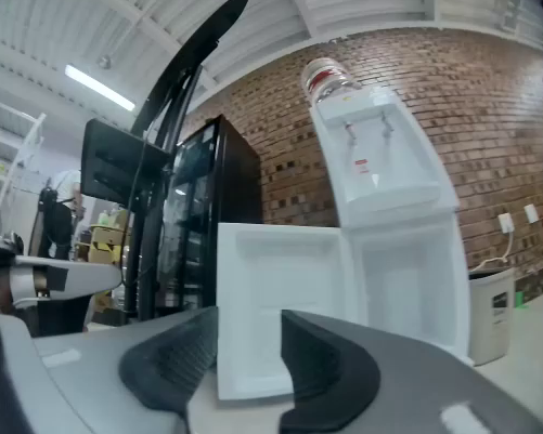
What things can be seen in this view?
In view are a white water dispenser with its lower door open, a water bottle on top, a tall black cabinet with a glass front, a brick wall, a bin, a ceiling light and the gripper's dark jaws.
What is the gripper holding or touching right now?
The gripper doesn't appear to be holding anything, as its jaws are apart with nothing clearly gripped between them.
If I'm looking through this camera, how far away is the point at (183, 96)? (in cm) Roughly is fine. Spell it out.
Sixty-two centimetres
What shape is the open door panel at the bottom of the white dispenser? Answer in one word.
Rectangular
More than 70 centimetres between the camera and the door at (280, 285)?
Nope
how far apart the door at (280, 285) and the point at (194, 142)
(in cm) Roughly is fine. Spell it out.
Seventy-eight centimetres
Where along the depth axis is the point at (194, 142), counting from the camera? (in cm) Roughly is fine. Spell it out.
Seventy-three centimetres
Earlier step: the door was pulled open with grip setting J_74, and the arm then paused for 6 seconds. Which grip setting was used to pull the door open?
The grip setting used was J_74.
